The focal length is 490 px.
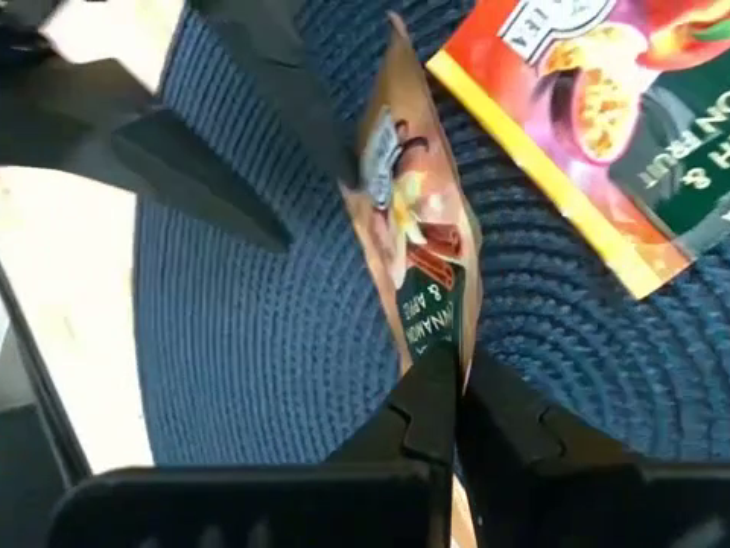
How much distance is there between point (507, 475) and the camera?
6.4 centimetres

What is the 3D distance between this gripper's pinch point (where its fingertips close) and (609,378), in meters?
0.03

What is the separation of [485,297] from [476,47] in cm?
6.2

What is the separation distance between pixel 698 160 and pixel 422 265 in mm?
63

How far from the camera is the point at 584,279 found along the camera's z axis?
0.11m

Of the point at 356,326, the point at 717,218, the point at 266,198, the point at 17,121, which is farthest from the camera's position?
the point at 266,198

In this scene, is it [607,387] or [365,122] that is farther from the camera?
[365,122]

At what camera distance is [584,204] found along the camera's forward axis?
105 mm

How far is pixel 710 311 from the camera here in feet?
0.30

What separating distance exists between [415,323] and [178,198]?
7.2cm

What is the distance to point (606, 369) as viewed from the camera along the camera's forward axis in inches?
4.15

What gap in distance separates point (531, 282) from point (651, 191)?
0.03 meters

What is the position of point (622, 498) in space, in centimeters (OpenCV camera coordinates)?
(2.0, 1.8, 3.6)

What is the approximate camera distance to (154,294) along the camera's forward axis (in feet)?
0.74

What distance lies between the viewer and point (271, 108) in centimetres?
16.8

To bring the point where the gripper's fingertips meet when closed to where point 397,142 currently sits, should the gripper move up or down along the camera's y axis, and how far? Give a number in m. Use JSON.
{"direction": "up", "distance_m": 0.053}

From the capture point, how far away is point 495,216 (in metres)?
0.12

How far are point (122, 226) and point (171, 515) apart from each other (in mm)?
232

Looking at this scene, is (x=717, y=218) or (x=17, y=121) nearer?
(x=717, y=218)

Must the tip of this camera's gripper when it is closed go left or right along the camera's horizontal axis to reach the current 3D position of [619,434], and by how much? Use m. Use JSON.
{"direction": "right", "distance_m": 0.036}

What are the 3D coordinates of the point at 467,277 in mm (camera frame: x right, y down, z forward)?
(22, 1, 103)

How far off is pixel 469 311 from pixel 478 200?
0.04 meters

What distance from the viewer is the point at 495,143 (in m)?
0.12

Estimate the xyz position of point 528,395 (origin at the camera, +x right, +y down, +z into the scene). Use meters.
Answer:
(0.025, 0.019, 0.074)

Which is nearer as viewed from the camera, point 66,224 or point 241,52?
point 241,52

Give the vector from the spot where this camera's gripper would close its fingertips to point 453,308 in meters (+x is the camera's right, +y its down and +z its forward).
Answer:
(-0.001, -0.011, 0.001)

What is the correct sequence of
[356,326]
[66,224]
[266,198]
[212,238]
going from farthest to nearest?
[66,224], [212,238], [266,198], [356,326]
